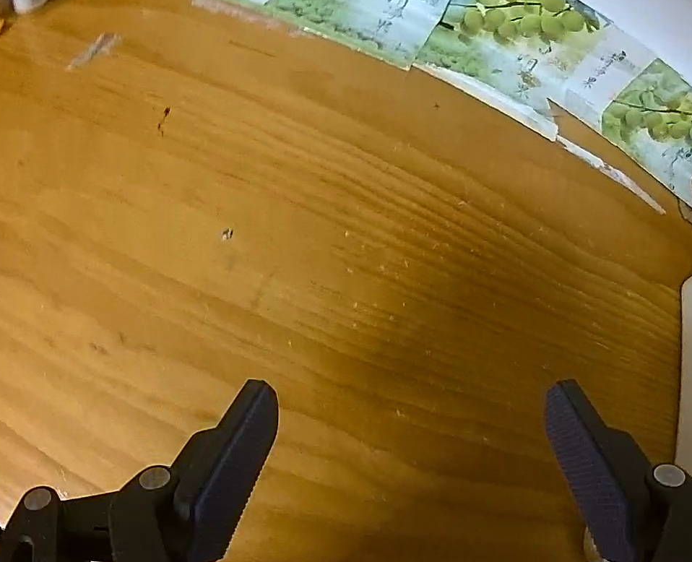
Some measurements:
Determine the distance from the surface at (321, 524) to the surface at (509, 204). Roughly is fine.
They're about 0.26 m apart.
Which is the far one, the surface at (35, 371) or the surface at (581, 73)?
The surface at (581, 73) sits farther back.
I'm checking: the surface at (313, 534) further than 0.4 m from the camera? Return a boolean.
False
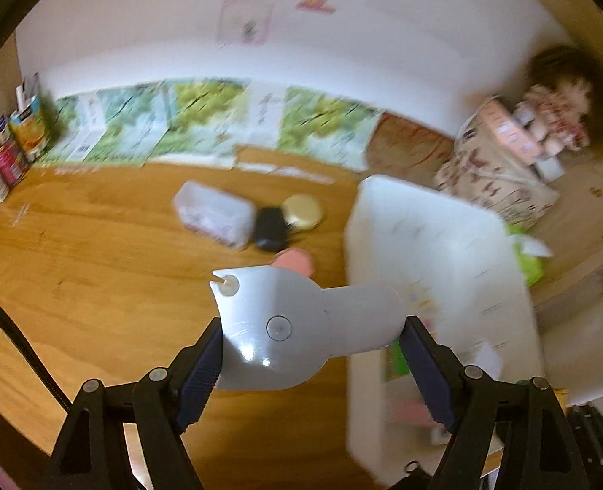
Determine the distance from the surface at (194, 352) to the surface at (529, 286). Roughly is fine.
They're about 0.53 m apart.
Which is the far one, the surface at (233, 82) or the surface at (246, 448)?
The surface at (233, 82) sits farther back.
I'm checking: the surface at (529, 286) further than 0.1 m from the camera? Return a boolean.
True
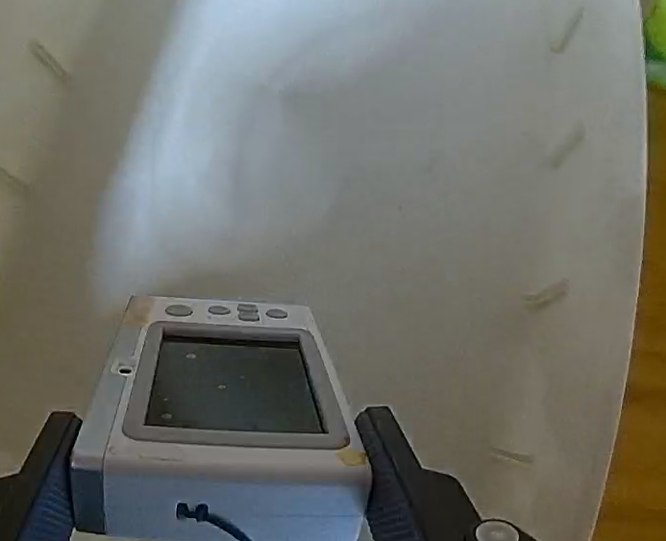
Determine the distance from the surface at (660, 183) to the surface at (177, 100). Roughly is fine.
They're about 0.22 m apart.
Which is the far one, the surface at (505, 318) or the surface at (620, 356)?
The surface at (505, 318) sits farther back.
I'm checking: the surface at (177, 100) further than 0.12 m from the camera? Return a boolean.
True
